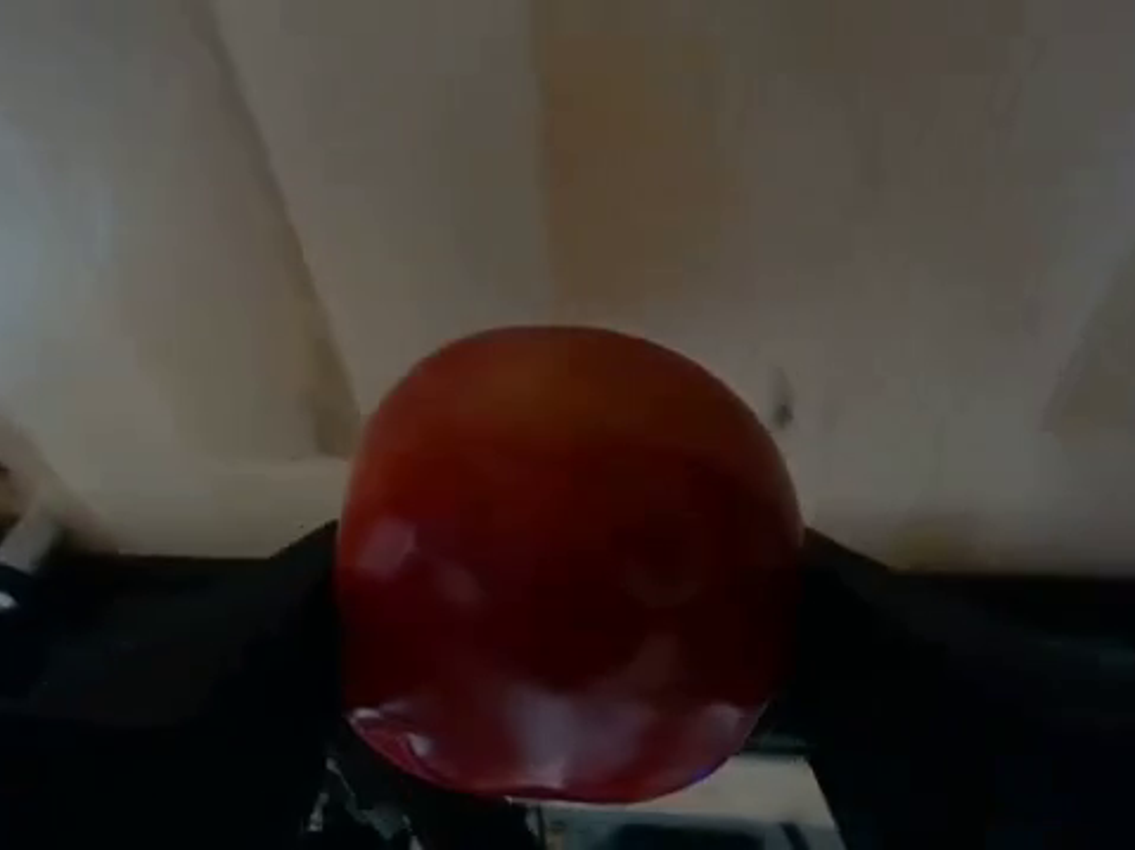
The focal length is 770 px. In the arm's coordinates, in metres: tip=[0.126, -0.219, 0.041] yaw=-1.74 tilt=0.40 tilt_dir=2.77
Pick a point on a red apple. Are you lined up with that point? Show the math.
Red apple: at (562, 555)
Spot straight below the gripper: (568, 565)
Gap right in the picture ≈ -0.002 m
Gap up in the picture ≈ 0.028 m
Picture right, in the arm's axes = (cos(yaw), sin(yaw)) = (cos(-1.74), sin(-1.74)) = (-0.168, -0.986)
Picture up, in the arm's axes = (-sin(yaw), cos(yaw)) = (0.986, -0.168)
Move = gap right · picture right + gap up · picture up = -0.002 · (-0.168, -0.986) + 0.028 · (0.986, -0.168) = (0.028, -0.003) m
Goal = tip + move = (0.126, -0.219) + (0.028, -0.003) = (0.154, -0.222) m
Length of the move = √(0.028² + (-0.003)²) = 0.028 m
Lined up (within 0.02 m)? 0.028 ≥ 0.02, so no
